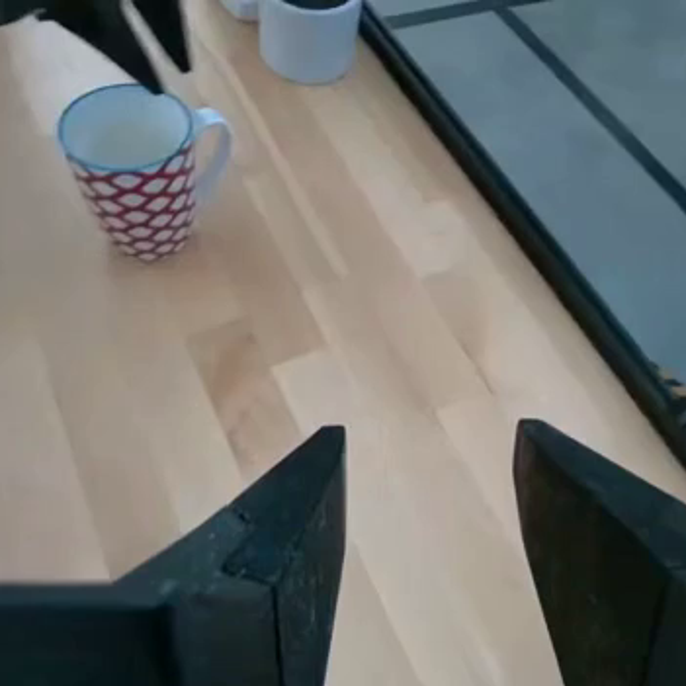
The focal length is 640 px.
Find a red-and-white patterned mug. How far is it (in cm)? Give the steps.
Pixel: (129, 129)
Edge pixels: (63, 146), (209, 195)
Size in the image = sqrt((209 - 63)^2 + (195 - 146)^2) = 154 px
Real size: about 10.6 cm
Distance from the camera = focal length * real size / size in the image = 640 * 10.6 / 154 = 44.1 cm
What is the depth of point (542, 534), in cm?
9.3
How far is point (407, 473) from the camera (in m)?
0.426
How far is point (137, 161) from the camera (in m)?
0.454
